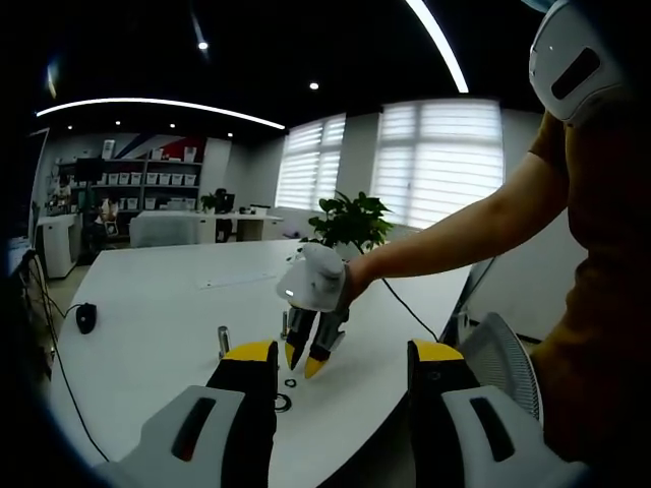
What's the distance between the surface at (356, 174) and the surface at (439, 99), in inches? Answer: Estimated: 64.2 in.
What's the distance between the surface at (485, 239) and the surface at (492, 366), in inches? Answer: Estimated: 7.3 in.
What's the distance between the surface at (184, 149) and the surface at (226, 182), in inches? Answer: Estimated: 51.4 in.
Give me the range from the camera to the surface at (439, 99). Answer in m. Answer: 2.031 m, roughly.
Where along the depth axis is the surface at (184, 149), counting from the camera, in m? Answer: Roughly 3.251 m.
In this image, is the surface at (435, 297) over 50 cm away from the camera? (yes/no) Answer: Yes
